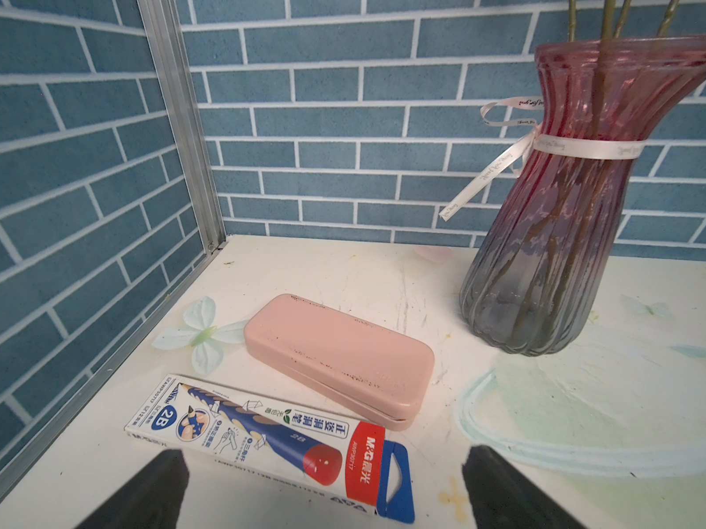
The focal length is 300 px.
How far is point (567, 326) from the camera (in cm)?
24.2
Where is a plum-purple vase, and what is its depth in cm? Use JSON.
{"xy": [612, 87], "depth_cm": 16.1}
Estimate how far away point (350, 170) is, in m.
0.443
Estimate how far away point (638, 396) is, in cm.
23.4
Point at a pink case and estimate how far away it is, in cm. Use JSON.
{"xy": [367, 366], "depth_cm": 23.1}
